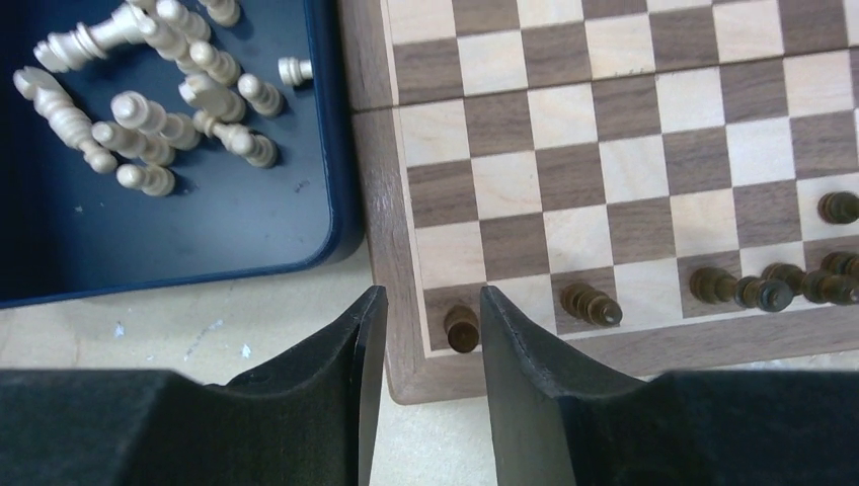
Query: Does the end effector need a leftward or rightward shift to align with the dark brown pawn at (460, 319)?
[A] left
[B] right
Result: B
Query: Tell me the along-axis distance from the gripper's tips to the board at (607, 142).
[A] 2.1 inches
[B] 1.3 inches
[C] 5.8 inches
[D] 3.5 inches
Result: D
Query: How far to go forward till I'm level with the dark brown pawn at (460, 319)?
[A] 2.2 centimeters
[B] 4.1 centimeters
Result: A
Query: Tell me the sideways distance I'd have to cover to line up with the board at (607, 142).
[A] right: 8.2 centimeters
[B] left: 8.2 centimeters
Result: A
